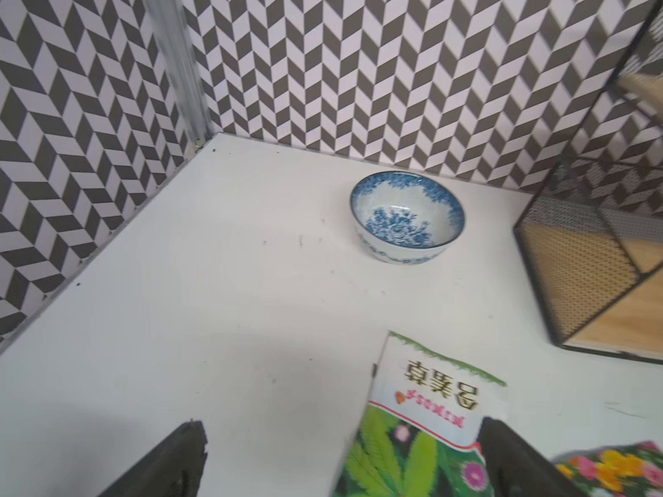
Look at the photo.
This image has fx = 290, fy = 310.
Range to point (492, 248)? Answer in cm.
I'd say 35.4cm.
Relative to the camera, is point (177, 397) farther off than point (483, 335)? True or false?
False
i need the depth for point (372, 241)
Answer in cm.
About 27.9cm.
